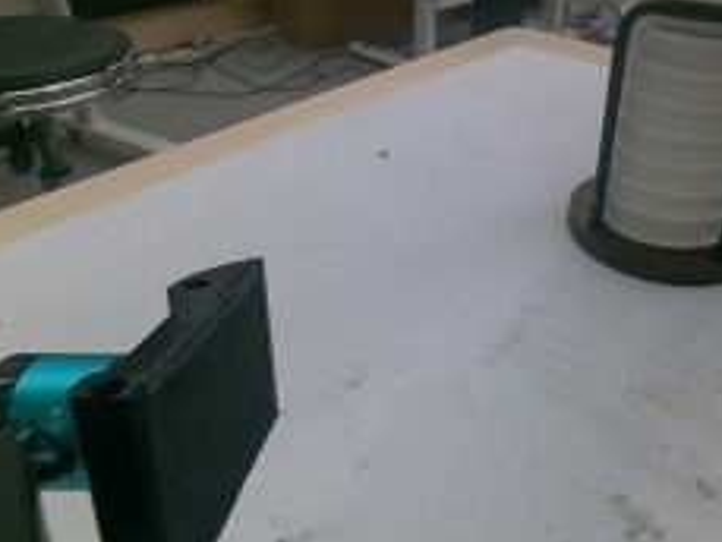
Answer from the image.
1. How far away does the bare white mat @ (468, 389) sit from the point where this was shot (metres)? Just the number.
0.273
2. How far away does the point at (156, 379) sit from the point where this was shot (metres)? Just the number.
0.071
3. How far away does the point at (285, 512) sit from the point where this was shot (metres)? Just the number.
0.233
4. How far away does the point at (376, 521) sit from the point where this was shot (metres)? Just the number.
0.227
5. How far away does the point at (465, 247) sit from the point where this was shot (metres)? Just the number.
0.359
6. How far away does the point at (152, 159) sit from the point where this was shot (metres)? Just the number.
0.469
